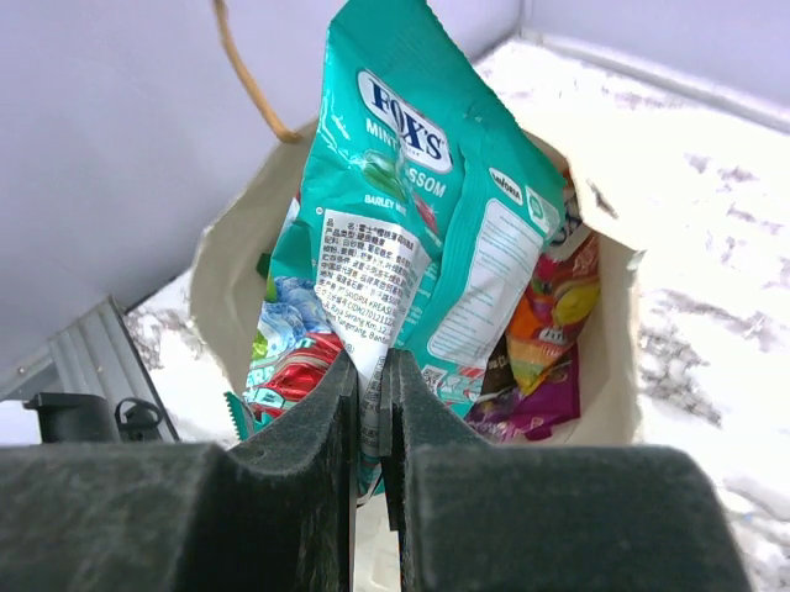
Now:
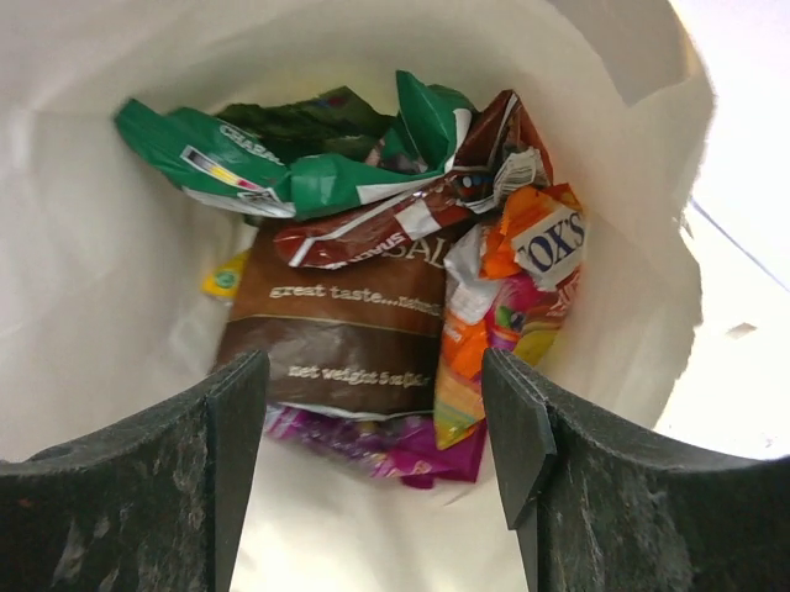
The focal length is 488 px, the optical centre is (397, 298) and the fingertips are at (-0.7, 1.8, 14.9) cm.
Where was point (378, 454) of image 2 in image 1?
[501, 423]
